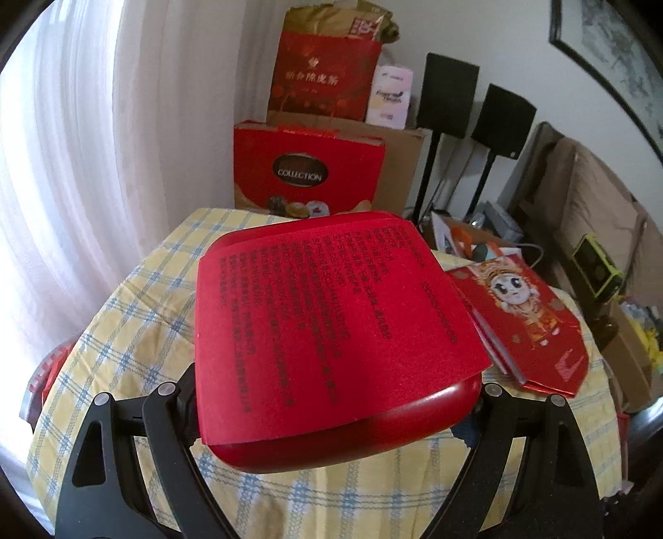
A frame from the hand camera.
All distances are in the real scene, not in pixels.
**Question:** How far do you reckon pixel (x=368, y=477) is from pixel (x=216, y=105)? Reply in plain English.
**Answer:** The vector from pixel (x=368, y=477) to pixel (x=216, y=105) has a length of 45.7 cm.

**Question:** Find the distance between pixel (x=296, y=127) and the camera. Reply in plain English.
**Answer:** The depth of pixel (x=296, y=127) is 48.1 cm.

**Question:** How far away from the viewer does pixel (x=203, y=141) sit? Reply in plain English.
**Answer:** Relative to the camera, pixel (x=203, y=141) sits at a depth of 31.9 cm.

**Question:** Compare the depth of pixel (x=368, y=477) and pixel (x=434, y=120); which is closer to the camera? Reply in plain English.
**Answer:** Between pixel (x=434, y=120) and pixel (x=368, y=477), the nearer to the camera turns out to be pixel (x=368, y=477).

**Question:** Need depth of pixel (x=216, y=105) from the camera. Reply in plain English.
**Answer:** The distance from the camera to pixel (x=216, y=105) is 30.4 cm.

